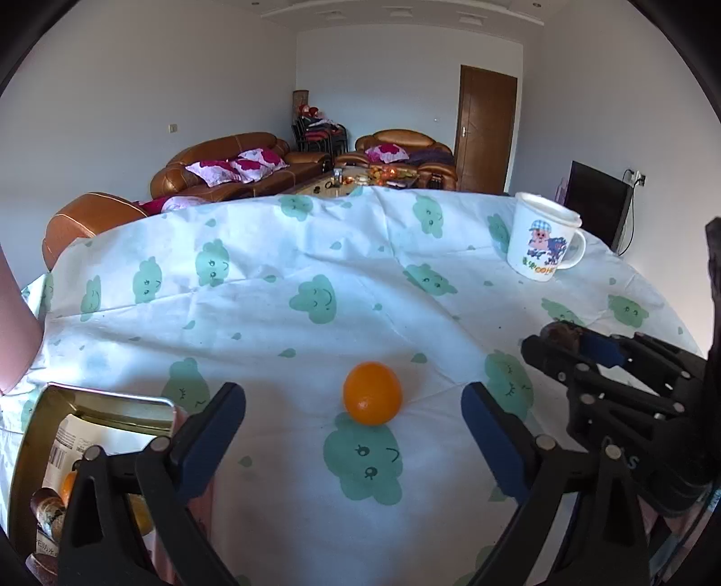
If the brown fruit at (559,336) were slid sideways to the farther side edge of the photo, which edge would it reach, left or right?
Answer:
Left.
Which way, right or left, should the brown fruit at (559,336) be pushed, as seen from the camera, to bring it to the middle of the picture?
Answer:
Left.
